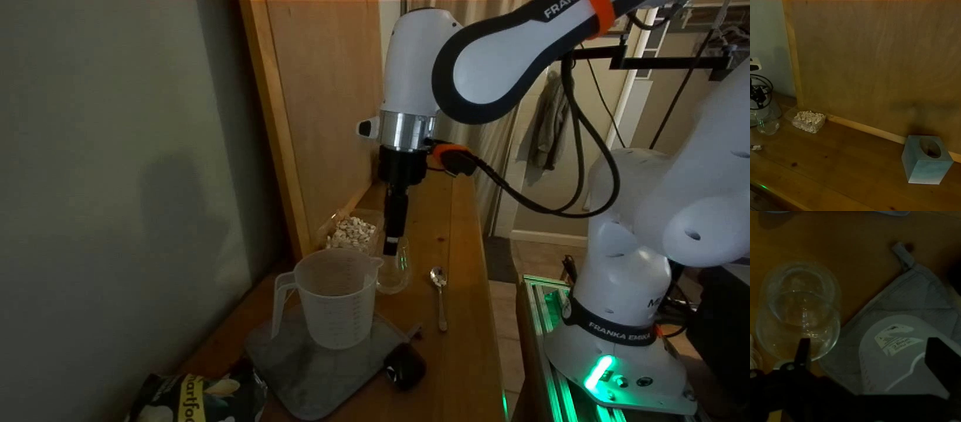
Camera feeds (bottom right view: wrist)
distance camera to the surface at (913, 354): 20.3cm
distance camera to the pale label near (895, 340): 23.7cm
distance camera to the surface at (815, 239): 24.9cm
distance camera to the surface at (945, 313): 32.2cm
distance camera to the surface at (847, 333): 30.8cm
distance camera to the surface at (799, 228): 24.0cm
